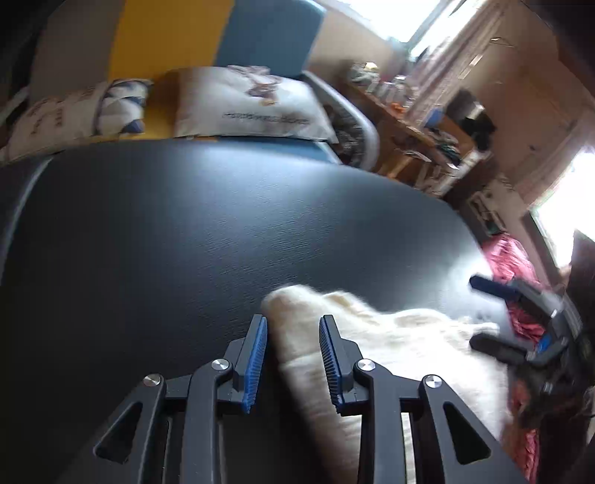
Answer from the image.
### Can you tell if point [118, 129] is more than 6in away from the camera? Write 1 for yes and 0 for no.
1

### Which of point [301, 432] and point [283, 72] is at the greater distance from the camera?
point [283, 72]

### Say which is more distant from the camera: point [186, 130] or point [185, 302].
point [186, 130]

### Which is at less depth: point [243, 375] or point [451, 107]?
point [243, 375]

